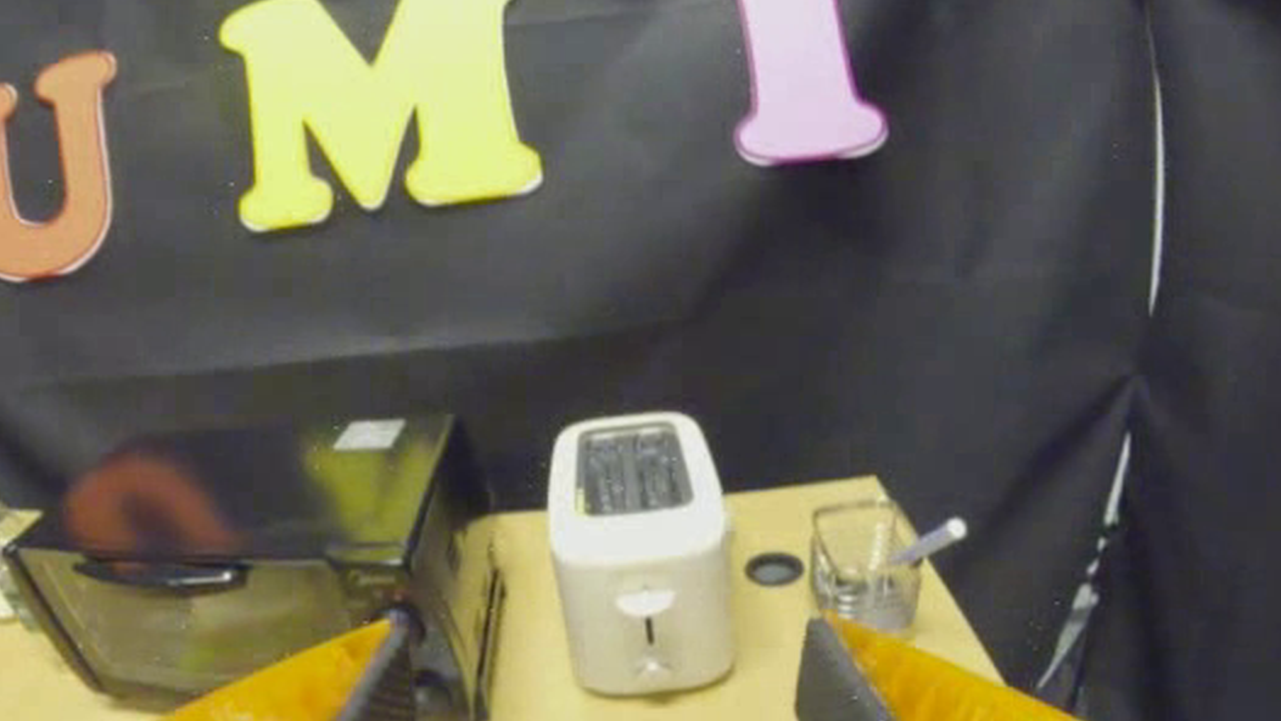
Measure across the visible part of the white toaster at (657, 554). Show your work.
Actual span ≈ 12.3 cm
Edges: (553, 563), (728, 549)
Apparent span = √((728 - 553)² + (563 - 549)²) = 176 px
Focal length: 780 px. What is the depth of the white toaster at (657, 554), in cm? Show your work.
Distance from the camera = focal length · actual span / apparent span = 780 · 12.3 / 176 = 54.5 cm
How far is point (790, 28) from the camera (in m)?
0.776
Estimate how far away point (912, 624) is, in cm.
57.7
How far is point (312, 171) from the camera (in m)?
0.855
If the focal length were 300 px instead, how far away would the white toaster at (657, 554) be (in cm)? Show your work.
Distance from the camera = focal length · actual span / apparent span = 300 · 12.3 / 176 = 21.0 cm
